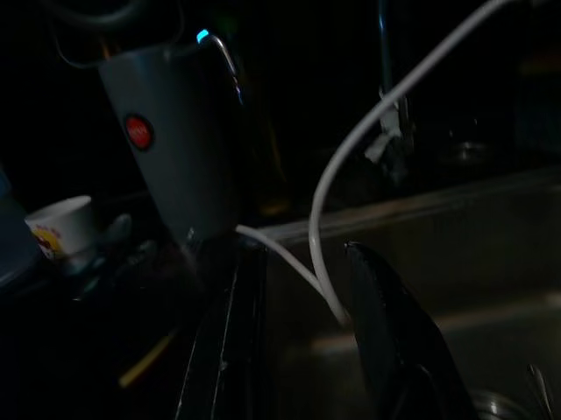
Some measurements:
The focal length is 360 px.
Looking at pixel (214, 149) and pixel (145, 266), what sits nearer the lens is pixel (145, 266).
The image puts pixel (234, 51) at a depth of 18 inches.
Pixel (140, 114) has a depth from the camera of 17 inches.
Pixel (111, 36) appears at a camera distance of 16 inches.
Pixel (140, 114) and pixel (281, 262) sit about 10 inches from each other.
